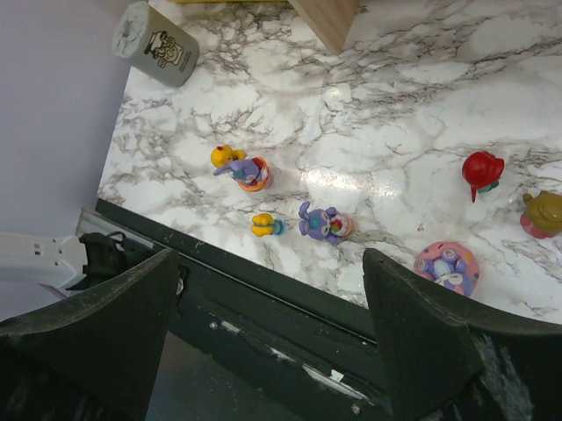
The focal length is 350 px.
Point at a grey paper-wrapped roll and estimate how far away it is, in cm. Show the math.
Location: (149, 41)
Edges: (140, 70), (171, 21)
Span in the image = √((171 − 140)² + (70 − 21)²) = 58 px
Actual span ≈ 9.9 cm
Distance from the camera = focal length × actual span ÷ span in the image = 350 × 9.9 ÷ 58 = 59.7 cm
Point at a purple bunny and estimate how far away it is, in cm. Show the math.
Location: (244, 171)
Edges: (236, 180), (242, 160)
Span in the image = √((242 − 236)² + (180 − 160)²) = 21 px
Actual span ≈ 2.8 cm
Distance from the camera = focal length × actual span ÷ span in the image = 350 × 2.8 ÷ 21 = 46.7 cm
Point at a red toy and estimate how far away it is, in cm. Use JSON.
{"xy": [483, 168], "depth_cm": 31.8}
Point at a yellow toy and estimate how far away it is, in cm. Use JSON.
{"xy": [223, 155], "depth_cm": 50.1}
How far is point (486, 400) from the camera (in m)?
0.064
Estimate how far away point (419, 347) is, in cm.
8.9
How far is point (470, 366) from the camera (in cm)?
6.5
